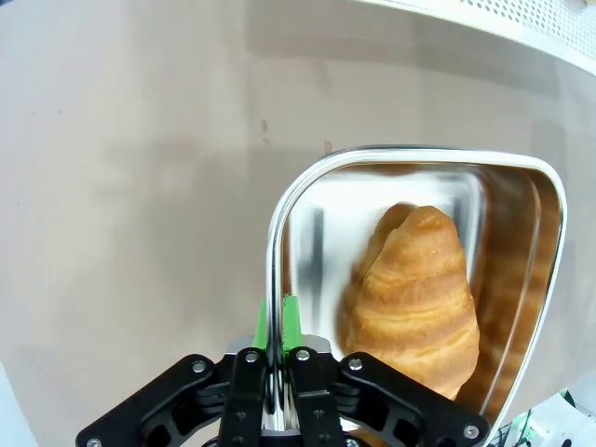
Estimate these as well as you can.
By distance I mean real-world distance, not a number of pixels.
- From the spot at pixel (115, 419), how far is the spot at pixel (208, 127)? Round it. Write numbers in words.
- Twenty-four centimetres.
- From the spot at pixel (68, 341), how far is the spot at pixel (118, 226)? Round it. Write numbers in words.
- Thirteen centimetres.
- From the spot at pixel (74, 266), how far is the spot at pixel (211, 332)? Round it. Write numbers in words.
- Fourteen centimetres.
